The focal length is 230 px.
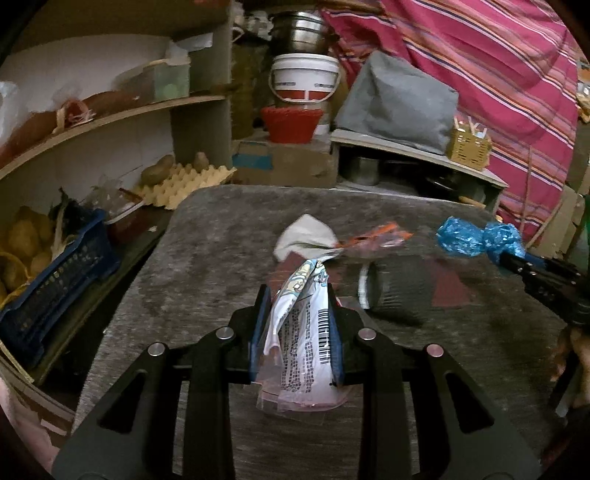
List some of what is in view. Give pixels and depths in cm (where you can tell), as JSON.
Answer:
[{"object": "dark blue crate", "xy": [55, 284]}, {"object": "white printed wrapper", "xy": [302, 321], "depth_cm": 9.3}, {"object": "grey table", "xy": [206, 251], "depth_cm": 29.4}]

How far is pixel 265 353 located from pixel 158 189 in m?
0.683

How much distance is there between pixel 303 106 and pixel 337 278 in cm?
82.1

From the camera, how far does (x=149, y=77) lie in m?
0.370

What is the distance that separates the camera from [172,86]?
0.448m

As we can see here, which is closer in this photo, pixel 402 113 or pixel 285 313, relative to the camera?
pixel 285 313

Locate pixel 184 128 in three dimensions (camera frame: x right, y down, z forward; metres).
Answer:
(-0.407, -0.397, 0.706)

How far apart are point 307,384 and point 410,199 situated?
1.540 ft

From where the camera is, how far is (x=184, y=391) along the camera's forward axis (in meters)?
0.134

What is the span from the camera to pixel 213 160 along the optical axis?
29.57 inches

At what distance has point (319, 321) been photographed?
8.9 centimetres

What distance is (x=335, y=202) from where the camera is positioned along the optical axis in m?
0.410

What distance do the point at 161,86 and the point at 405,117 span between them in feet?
2.698

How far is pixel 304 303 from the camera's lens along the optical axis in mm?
100

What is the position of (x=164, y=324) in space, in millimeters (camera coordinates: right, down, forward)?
(-135, 92, 195)

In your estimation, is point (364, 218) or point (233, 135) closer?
point (364, 218)

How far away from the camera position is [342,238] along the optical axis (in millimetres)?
334

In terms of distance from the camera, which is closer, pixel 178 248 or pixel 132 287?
pixel 132 287
